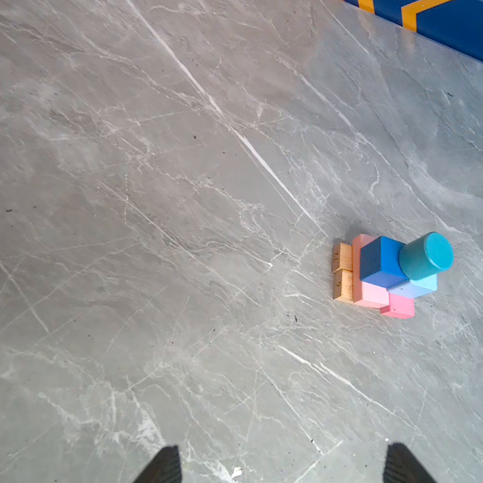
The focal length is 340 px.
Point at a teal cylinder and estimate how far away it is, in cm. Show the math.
Position in the image: (425, 254)
Endpoints: (401, 269), (450, 245)
Apparent size = sqrt((450 - 401)^2 + (269 - 245)^2) = 55 px
Physical size ≈ 4.1 cm
Depth = focal length * physical size / apparent size = 340 * 4.1 / 55 = 25.3 cm
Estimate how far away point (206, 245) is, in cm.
28.6
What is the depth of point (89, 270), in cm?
24.6
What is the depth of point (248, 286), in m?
0.29
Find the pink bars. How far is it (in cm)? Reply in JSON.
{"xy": [369, 292], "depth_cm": 30.3}
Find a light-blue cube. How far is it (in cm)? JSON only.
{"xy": [416, 287], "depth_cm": 29.2}
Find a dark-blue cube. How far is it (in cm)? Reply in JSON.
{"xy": [380, 260], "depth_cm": 28.1}
